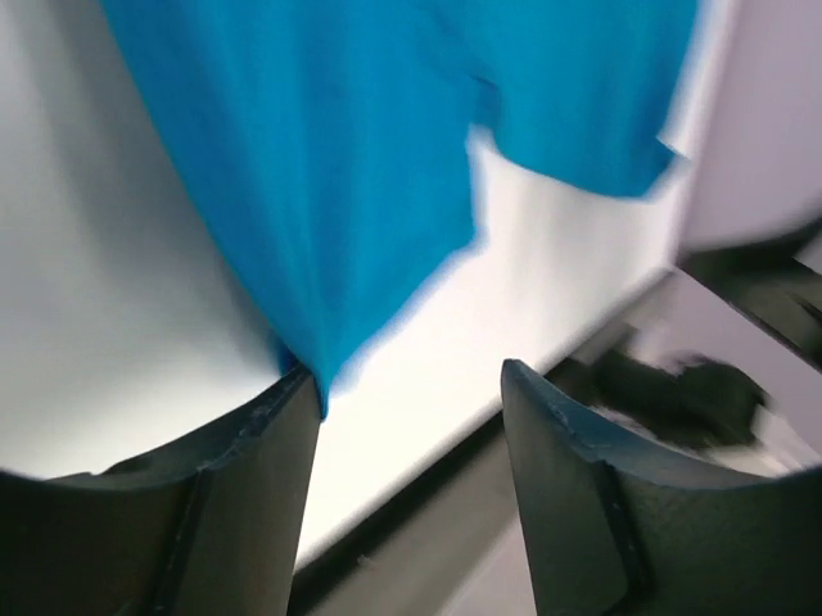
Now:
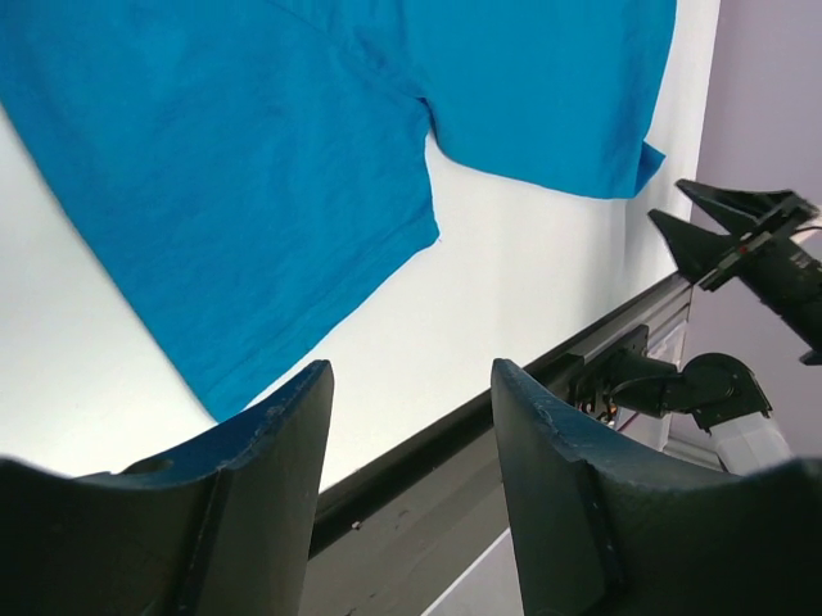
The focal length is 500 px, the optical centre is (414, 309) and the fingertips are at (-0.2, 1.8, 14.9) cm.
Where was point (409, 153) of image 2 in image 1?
[455, 141]
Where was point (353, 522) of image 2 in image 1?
[359, 556]
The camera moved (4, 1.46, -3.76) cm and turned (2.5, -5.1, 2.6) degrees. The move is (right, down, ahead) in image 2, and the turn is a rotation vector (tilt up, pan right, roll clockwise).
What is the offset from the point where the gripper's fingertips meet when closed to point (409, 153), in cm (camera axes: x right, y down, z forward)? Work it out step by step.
Match in image 1: (455, 141)
Lens distortion: small
With the camera's turn undone = (455, 141) rotated by (-2.5, 5.1, -2.6) degrees = (492, 161)
Parallax in x = 492 − 409 = 83 px
Pixels from centre = 492 − 414 = 78 px
Depth = (focal length × move right − pixels from centre × move ahead) ÷ parallax = (500 × 4 − 78 × (-3.76)) ÷ 83 = (2000 − (-293.28)) ÷ 83 = 2293.28 ÷ 83 = 27.6 cm
Right of the camera = (x − centre x) × depth ÷ focal length = (409 − 414) × 27.6 ÷ 500 = -0.3 cm
Down from the camera = (y − centre y) × depth ÷ focal length = (153 − 309) × 27.6 ÷ 500 = -8.6 cm
From the fingertips = (right, down, depth) − fingertips = (-0.3, -8.6, 27.6) − (-0.2, 1.8, 14.9) = (-0.1, -10.4, 12.7) cm
If I closed now, would that point be between the fingertips? no
